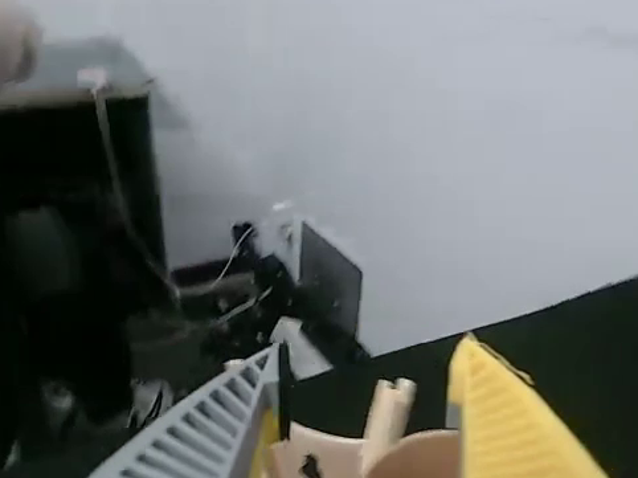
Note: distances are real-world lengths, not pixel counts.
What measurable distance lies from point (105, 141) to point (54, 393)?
871 mm

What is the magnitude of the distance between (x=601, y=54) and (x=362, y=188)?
1.873 feet

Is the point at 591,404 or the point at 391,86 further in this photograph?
the point at 391,86

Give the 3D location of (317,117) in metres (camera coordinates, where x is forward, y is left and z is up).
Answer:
(1.263, 0.004, 0.254)

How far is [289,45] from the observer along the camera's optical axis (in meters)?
1.265

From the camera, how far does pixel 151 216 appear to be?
5.373 ft

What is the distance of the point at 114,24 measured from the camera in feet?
4.898

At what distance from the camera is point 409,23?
36.72 inches

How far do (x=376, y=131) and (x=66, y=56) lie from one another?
876 millimetres

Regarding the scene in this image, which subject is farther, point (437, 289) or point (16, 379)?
point (437, 289)

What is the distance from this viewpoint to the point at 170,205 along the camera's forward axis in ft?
5.556

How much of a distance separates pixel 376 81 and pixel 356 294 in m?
0.483

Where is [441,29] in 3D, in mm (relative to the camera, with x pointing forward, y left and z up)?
(880, -177, 303)

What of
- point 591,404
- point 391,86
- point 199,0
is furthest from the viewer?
point 199,0

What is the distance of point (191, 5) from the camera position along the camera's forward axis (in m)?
1.476

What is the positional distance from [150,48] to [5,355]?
1.072 m

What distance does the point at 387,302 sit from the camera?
1223 mm

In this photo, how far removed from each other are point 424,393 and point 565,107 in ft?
1.426

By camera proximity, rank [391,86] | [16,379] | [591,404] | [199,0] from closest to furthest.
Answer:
[591,404]
[16,379]
[391,86]
[199,0]

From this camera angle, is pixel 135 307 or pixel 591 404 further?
pixel 135 307

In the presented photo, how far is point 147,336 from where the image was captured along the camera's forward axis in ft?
5.274

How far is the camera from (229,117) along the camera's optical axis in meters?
1.608

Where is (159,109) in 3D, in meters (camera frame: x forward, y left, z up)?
(1.579, 0.415, 0.337)
